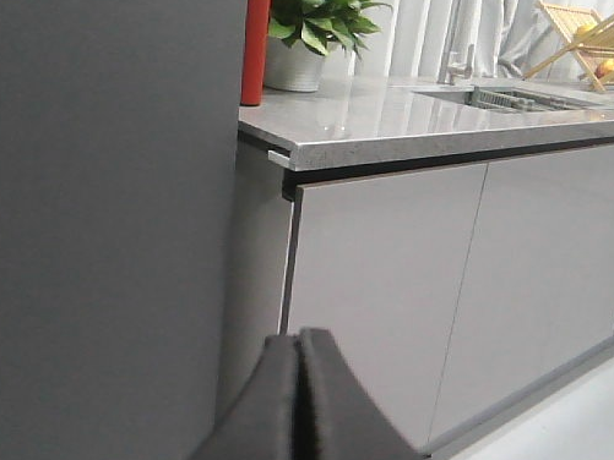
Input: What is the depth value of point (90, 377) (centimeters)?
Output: 70.0cm
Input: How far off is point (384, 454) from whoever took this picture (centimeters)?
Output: 7.5cm
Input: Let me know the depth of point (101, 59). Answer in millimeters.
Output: 590mm
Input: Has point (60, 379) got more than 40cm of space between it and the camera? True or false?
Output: true
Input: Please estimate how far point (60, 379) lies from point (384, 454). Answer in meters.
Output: 0.670m
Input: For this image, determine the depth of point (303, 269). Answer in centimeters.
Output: 98.8cm
